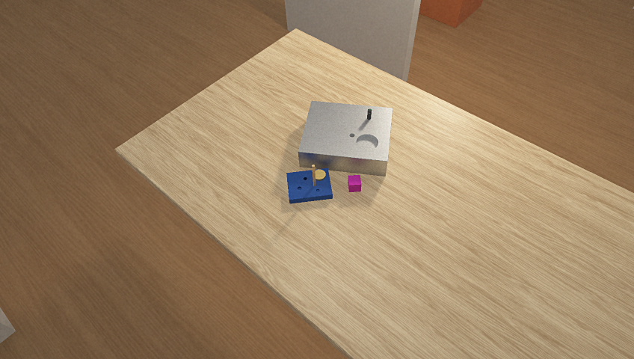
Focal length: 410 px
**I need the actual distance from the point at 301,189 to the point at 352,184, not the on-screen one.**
Around 111 mm.

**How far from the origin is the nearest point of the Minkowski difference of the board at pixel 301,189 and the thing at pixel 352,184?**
Around 38 mm.

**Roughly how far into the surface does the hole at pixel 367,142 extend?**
Around 9 mm.

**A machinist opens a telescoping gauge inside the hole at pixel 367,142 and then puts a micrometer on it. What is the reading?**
Around 49 mm.

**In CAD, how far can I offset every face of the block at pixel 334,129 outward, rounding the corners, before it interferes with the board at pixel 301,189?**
Around 6 mm.

